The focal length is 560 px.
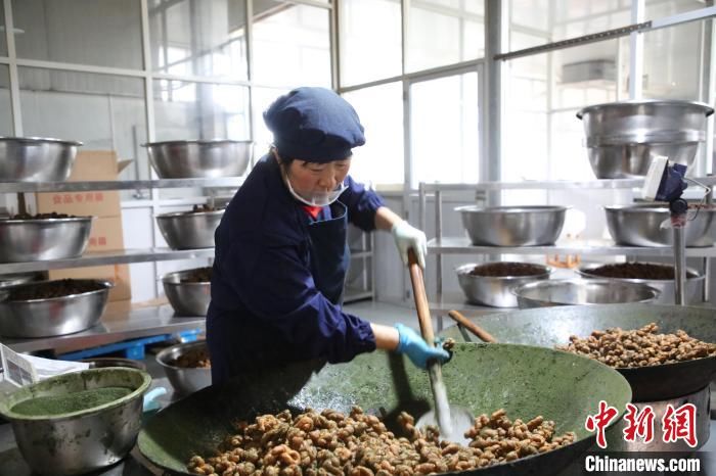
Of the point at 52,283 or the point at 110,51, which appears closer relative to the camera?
the point at 52,283

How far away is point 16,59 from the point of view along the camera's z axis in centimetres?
484

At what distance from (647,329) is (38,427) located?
1565 millimetres

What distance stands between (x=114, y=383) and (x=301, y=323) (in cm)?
46

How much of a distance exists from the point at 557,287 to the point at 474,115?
3.31 m

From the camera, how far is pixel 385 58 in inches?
256

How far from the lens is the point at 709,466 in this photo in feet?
4.64

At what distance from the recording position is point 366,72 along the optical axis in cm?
669

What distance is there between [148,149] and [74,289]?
911 millimetres

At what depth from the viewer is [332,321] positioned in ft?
4.45

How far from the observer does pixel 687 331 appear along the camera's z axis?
1.69m

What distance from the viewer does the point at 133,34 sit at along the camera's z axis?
5496mm

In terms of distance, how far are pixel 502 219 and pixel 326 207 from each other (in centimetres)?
173

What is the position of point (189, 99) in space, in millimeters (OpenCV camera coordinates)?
(-1751, -1443, 5863)

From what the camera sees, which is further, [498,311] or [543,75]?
[543,75]

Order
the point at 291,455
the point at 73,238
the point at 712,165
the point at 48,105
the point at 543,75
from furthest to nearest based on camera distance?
the point at 543,75 > the point at 48,105 > the point at 712,165 > the point at 73,238 > the point at 291,455

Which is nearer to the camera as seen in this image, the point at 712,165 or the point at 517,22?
the point at 712,165

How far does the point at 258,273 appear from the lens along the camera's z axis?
1.35 meters

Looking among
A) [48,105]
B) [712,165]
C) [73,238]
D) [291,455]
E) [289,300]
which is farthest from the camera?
[48,105]

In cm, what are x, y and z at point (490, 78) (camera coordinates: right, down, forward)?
(121, -146, 515)

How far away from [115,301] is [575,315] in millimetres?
3664

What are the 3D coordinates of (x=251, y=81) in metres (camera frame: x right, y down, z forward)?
(-1.19, -1.74, 6.26)

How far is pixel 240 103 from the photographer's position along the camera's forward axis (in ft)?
20.5
